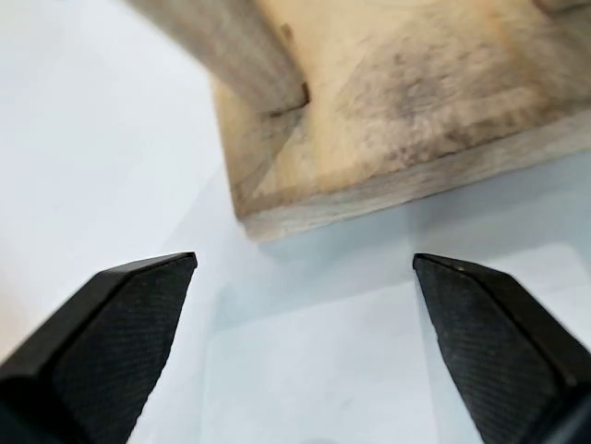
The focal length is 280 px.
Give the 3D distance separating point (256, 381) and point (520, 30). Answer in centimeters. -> About 13.4 cm
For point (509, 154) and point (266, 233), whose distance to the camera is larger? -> Point (266, 233)
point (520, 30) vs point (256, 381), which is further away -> Point (256, 381)
